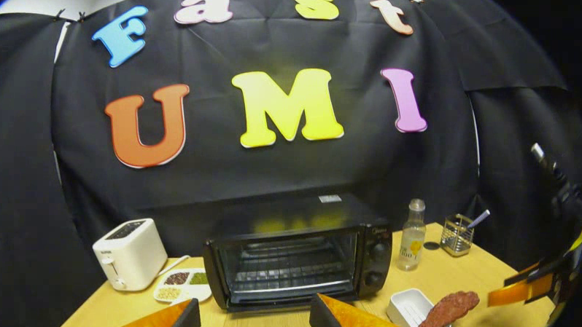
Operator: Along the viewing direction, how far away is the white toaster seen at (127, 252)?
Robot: 393 mm.
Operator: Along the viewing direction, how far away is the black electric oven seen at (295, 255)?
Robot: 509 mm.
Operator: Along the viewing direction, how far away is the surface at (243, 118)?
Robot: 713 mm.
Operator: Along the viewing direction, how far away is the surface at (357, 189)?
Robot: 759 mm.
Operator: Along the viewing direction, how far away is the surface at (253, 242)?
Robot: 340 mm.
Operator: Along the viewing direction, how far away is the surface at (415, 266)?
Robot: 448 mm.
